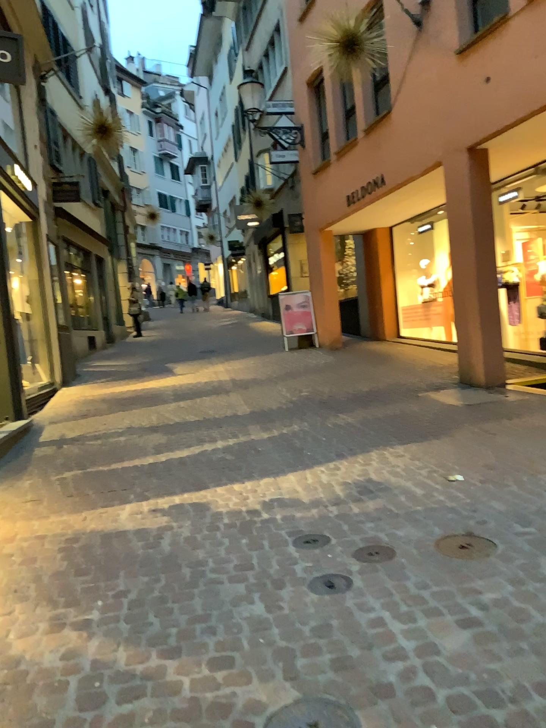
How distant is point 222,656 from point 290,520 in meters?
1.27

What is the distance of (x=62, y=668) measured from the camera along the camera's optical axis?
2.10m

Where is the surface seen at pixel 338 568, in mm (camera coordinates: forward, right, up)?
(2709, 300, -956)

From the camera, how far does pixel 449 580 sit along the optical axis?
8.27 ft

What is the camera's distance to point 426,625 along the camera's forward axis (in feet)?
7.25

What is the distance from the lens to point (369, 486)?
12.4 ft

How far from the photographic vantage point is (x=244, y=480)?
4082mm

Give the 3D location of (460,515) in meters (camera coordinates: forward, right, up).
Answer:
(3.20, 1.00, -0.84)

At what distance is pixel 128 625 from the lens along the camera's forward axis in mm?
2348

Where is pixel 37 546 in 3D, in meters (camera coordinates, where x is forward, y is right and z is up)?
(3.21, -1.25, -1.01)

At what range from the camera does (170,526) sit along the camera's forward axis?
335cm

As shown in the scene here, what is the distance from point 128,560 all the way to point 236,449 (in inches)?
77.4

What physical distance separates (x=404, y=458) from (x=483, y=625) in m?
2.13

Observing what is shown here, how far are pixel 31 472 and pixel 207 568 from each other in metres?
2.46

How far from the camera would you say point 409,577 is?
257 cm

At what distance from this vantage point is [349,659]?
80.9 inches
